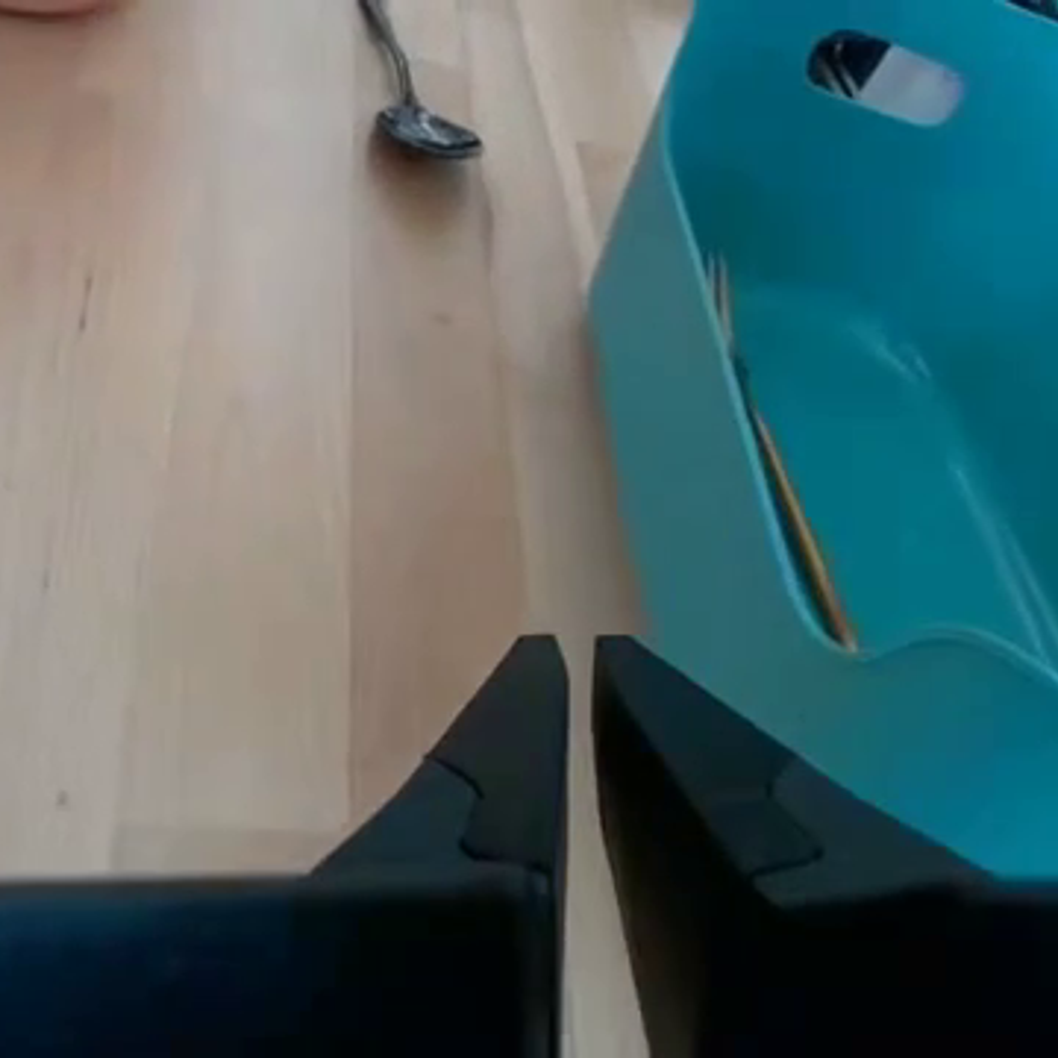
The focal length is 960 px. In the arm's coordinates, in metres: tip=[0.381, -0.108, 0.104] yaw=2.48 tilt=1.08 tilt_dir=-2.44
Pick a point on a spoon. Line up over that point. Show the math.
Spoon: pixel (427, 133)
Where the gripper would land: (331, 948)
Error right in the picture ≈ 0.004 m
Error up in the picture ≈ 0.276 m
Picture right, in the arm's axes = (cos(yaw), sin(yaw)) = (cos(2.48), sin(2.48)) = (-0.789, 0.614)
Picture up, in the arm's axes = (-sin(yaw), cos(yaw)) = (-0.614, -0.789)
Move = error right × picture right + error up × picture up = 0.004 × (-0.789, 0.614) + 0.276 × (-0.614, -0.789) = (-0.173, -0.215) m
Goal = tip + move = (0.381, -0.108) + (-0.173, -0.215) = (0.208, -0.323) m
Length of the move = √((-0.173)² + (-0.215)²) = 0.276 m
Lined up already (within 0.02 m)? 0.276 ≥ 0.02, so no
